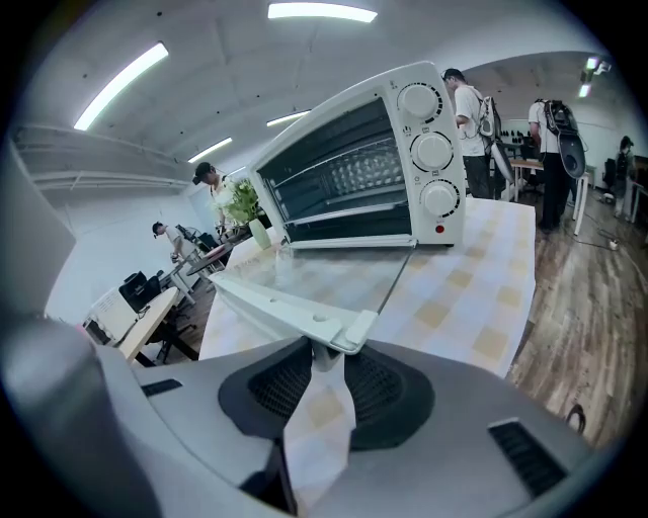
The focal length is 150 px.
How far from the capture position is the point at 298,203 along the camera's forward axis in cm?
44.7

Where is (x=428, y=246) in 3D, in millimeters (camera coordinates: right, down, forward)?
(188, -28, 257)

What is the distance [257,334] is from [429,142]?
14.22 inches

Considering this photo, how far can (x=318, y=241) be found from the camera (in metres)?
0.369

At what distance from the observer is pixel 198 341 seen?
147.9 centimetres

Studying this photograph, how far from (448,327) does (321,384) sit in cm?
14.8

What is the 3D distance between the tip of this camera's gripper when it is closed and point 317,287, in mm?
171

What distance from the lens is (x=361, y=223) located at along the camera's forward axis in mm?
285

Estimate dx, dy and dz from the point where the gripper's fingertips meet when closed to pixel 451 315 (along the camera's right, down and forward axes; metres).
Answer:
(0.147, 0.009, 0.036)

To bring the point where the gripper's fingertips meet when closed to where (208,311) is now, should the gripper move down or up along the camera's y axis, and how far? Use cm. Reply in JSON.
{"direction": "down", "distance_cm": 77.5}

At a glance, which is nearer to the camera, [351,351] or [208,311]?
[351,351]

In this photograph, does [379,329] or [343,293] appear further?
[343,293]

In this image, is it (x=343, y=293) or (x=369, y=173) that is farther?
(x=369, y=173)

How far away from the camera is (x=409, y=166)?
0.563ft

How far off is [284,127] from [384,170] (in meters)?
5.794

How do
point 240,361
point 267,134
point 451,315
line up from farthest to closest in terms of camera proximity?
1. point 267,134
2. point 451,315
3. point 240,361

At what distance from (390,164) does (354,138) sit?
0.258 m

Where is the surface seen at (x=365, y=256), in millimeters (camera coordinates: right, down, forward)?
(74, -9, 308)

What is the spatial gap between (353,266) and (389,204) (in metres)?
0.129

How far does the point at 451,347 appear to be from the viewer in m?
0.116

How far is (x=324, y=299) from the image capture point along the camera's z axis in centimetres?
24.3

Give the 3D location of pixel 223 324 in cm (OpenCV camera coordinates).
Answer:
(-22.2, 13.3, 27.1)

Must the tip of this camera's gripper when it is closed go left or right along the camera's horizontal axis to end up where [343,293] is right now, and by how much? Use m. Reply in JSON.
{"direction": "right", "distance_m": 0.031}

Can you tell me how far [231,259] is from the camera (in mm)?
724

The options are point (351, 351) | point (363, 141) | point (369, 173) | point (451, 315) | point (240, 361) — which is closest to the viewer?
point (240, 361)

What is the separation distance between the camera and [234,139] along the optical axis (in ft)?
12.033

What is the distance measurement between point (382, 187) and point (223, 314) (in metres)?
0.537
